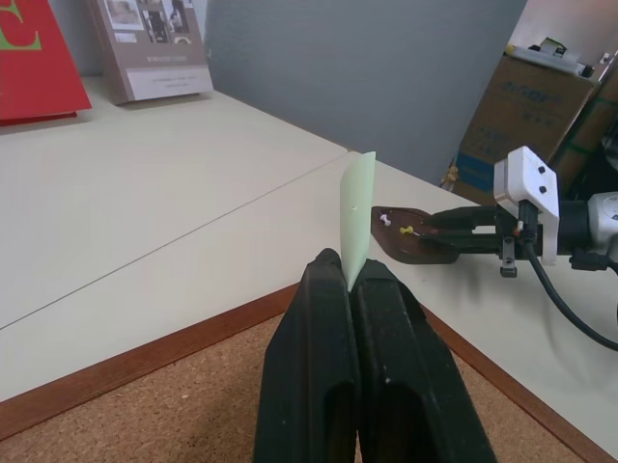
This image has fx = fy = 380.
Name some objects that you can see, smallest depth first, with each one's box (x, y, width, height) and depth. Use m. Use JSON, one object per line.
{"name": "cork board", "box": [0, 316, 582, 147], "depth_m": 0.196}
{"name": "brown tray", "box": [371, 206, 89, 58], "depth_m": 0.374}
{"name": "red book", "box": [0, 0, 91, 125], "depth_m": 0.423}
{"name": "grey book", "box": [88, 0, 124, 104], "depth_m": 0.553}

